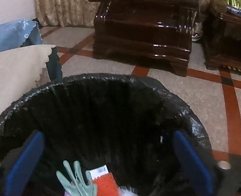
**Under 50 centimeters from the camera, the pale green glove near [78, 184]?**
Yep

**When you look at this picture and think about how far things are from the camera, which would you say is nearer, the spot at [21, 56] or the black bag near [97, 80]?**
black bag near [97, 80]

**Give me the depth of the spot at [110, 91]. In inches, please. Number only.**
12.4

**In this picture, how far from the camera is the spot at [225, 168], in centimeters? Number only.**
6.9

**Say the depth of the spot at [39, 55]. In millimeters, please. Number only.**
497

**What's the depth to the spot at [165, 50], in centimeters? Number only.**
114.7

